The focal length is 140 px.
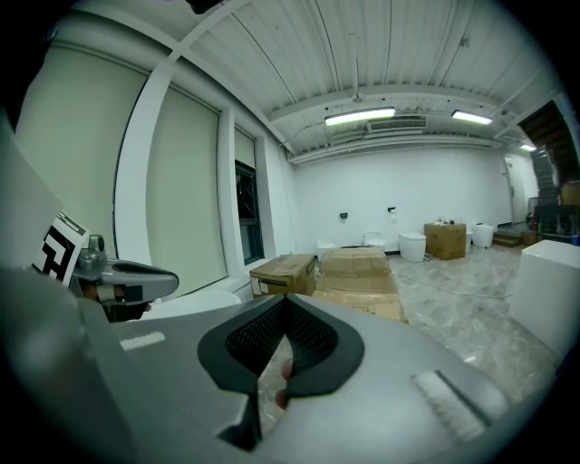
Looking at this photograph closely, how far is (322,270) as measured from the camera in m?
1.001

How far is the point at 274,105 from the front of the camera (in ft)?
5.384

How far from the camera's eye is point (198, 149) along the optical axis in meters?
1.102

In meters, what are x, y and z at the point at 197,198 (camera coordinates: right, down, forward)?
(-0.856, -0.270, 1.116)

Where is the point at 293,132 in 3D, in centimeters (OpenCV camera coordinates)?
(6.6, -181.8, 230.8)

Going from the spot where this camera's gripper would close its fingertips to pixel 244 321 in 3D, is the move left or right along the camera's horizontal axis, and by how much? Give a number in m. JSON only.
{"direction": "left", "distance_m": 0.019}

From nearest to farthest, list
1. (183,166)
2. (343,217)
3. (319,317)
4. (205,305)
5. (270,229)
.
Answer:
(319,317) < (205,305) < (183,166) < (270,229) < (343,217)

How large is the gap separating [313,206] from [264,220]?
1394mm

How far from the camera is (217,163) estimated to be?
4.335 feet

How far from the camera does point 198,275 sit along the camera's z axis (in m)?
1.061

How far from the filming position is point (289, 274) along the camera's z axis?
3.577ft

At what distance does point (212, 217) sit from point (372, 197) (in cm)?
284.5

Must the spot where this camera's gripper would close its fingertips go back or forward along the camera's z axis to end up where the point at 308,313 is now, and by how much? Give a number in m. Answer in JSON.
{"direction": "back", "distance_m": 0.027}

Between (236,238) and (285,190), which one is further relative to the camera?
(285,190)

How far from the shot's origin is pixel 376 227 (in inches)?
101.08

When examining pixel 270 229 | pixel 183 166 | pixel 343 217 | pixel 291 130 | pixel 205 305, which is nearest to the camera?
pixel 205 305

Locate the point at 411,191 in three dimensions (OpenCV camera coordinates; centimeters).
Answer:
(251.0, -74.8, 221.7)

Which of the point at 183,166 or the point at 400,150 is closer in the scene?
the point at 183,166

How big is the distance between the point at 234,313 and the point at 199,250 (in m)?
1.308

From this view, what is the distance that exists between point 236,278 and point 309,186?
2.465m

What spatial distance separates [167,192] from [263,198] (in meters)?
1.311

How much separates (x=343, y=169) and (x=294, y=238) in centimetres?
183.3

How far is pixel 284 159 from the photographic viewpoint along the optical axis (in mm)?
2622

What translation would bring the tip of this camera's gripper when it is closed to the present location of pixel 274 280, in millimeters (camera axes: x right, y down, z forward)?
(-122, 384, 989)

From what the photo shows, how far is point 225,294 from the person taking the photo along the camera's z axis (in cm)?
83.1

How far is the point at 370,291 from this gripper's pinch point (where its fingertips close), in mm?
921
